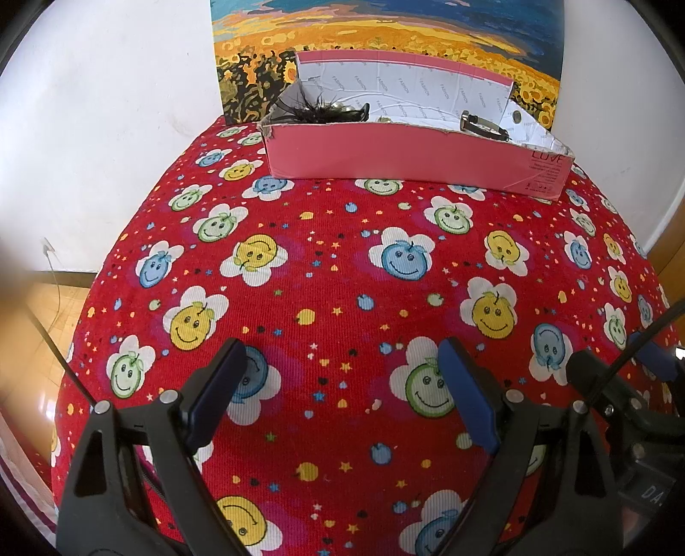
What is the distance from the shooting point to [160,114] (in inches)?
12.36

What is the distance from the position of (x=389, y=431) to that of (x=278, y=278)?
9.5cm

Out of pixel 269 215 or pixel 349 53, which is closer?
pixel 269 215

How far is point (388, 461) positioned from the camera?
0.274 feet

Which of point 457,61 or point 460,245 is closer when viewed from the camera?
point 460,245

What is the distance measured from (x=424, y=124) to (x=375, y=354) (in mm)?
279

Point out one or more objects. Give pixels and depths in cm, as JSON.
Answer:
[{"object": "pink box", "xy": [411, 154], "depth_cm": 17.0}, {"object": "metal clip", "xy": [482, 124], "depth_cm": 26.3}]

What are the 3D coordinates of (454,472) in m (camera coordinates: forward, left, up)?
(0.077, -0.047, -0.082)

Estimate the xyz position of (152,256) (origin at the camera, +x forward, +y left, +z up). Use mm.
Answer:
(151, 131, 12)

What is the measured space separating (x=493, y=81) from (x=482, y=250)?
253 millimetres

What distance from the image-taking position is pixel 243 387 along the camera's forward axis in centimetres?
10.4

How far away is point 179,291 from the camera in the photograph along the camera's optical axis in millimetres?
136

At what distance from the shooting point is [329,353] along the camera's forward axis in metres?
0.114

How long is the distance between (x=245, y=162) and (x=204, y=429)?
0.731 ft

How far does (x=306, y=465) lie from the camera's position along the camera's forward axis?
84 mm

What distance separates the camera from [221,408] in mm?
79

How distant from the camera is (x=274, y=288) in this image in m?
0.137

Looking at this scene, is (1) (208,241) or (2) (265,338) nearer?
(2) (265,338)
